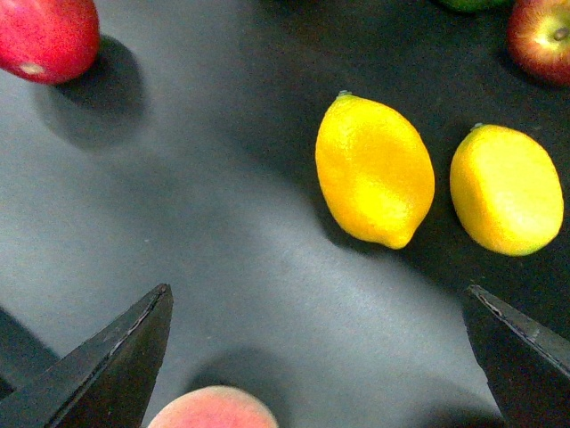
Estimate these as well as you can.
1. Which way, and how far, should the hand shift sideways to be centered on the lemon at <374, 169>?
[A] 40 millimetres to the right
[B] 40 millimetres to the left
A
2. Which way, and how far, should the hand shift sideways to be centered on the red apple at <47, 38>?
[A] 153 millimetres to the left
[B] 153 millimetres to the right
A
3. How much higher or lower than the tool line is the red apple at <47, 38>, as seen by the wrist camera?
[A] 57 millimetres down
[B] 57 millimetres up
B
